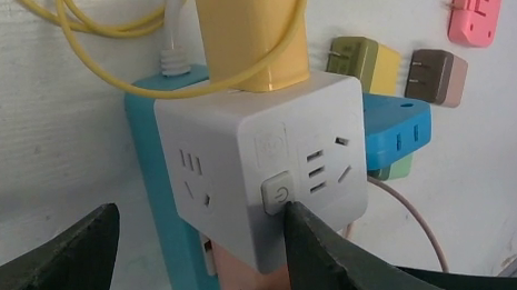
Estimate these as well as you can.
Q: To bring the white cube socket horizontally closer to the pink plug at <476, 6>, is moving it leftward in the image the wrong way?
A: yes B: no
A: A
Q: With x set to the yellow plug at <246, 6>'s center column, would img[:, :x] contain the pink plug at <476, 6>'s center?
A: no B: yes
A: A
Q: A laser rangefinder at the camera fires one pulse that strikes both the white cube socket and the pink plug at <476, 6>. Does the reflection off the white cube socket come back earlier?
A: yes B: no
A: A
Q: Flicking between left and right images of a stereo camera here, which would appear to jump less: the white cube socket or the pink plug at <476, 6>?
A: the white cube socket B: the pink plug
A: B
